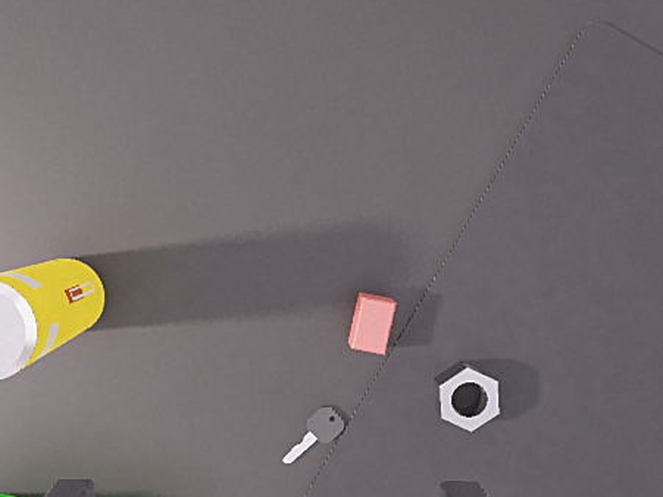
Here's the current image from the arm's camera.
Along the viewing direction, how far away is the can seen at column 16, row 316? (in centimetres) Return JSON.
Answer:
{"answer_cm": 31.8}
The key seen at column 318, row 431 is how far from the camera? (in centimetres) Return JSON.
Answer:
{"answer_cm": 46.5}
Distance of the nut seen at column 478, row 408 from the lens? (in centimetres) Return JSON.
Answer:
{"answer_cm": 46.1}
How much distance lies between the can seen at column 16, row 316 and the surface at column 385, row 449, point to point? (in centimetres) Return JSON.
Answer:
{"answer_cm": 27.2}
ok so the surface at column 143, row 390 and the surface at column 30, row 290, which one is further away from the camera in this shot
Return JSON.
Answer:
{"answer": "surface at column 143, row 390"}
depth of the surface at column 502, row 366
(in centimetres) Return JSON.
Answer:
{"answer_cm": 47.2}
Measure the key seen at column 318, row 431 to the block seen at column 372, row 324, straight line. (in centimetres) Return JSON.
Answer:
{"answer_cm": 9.1}
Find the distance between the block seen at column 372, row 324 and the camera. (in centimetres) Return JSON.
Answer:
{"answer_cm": 44.2}
